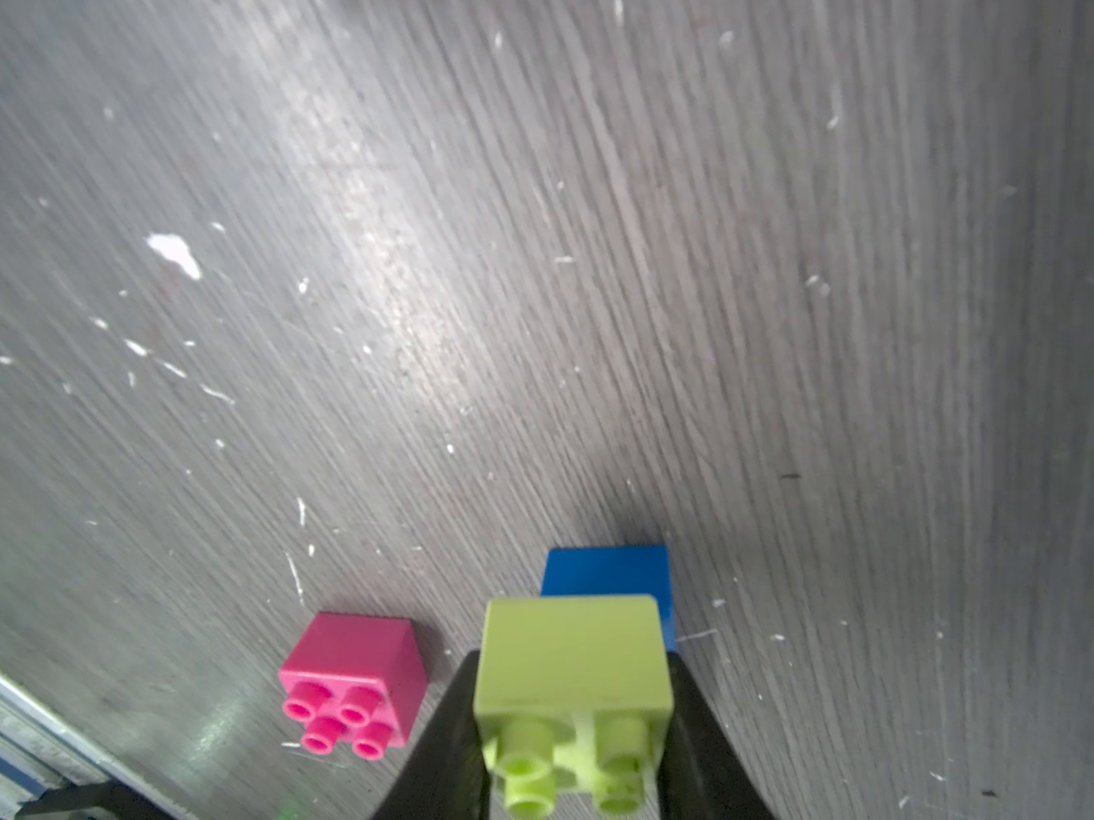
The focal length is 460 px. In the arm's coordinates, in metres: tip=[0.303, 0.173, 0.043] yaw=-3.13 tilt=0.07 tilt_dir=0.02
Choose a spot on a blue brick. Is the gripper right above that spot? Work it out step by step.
Blue brick: at (605, 569)
Going straight down, the gripper lands at: (588, 674)
Offset right in the image ≈ 0.003 m
Offset up in the image ≈ 0.002 m
Image right, in the arm's axes = (cos(yaw), sin(yaw)) = (cos(-3.13), sin(-3.13)) = (-1.000, -0.012)
Image up, in the arm's axes = (-sin(yaw), cos(yaw)) = (0.012, -1.000)
Move = offset right × image right + offset up × image up = 0.003 × (-1.000, -0.012) + 0.002 × (0.012, -1.000) = (-0.003, -0.002) m
New position = tip + move = (0.303, 0.173) + (-0.003, -0.002) = (0.300, 0.171) m
Length of the move = √((-0.003)² + (-0.002)²) = 0.004 m
Lined up (within 0.02 m)? 0.004 < 0.02, so yes
